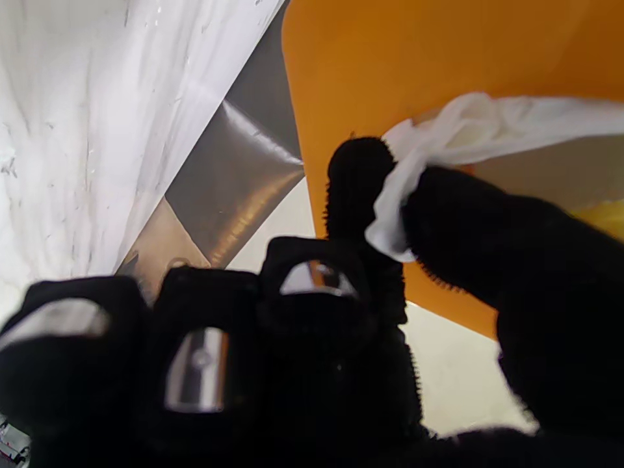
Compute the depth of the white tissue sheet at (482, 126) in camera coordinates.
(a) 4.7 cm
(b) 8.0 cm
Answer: b
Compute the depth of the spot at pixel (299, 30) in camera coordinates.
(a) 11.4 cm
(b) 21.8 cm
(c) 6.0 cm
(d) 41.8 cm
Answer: a
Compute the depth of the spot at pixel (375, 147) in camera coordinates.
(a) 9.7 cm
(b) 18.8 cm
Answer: a
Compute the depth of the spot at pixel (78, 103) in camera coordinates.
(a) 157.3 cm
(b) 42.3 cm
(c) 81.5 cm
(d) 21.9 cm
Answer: d
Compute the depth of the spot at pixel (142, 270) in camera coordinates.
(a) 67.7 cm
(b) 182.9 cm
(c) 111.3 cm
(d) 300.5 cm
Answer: a
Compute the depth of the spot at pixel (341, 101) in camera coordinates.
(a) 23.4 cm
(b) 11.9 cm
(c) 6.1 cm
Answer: b
